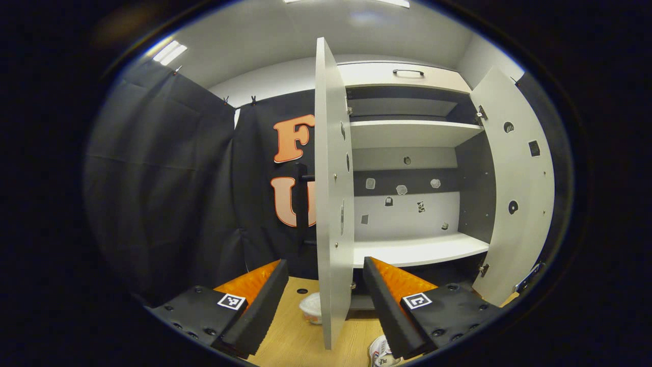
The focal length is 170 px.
### The spot at (214, 278) or the spot at (229, 236): which one is farther away from the camera? Use a full sentence.
Between the spot at (214, 278) and the spot at (229, 236), the one lying at greater depth is the spot at (229, 236).

### From the camera, how far is the spot at (260, 293) (cm)? Use a full sentence.
Along the camera's viewing axis, the spot at (260, 293) is 9 cm out.

### Compare the spot at (400, 126) with the spot at (437, 212): which one is closer to the camera? Use a full sentence.
In the comparison between the spot at (400, 126) and the spot at (437, 212), the closer to the camera is the spot at (400, 126).

### Of the spot at (420, 190) and the spot at (229, 290), which one is farther from the camera? Use a full sentence.
Of the spot at (229, 290) and the spot at (420, 190), the one farther from the camera is the spot at (420, 190).

### How far is the spot at (229, 236) from the spot at (420, 190) (cm)? Use a full sentence.
The segment joining the spot at (229, 236) and the spot at (420, 190) has a length of 116 cm.

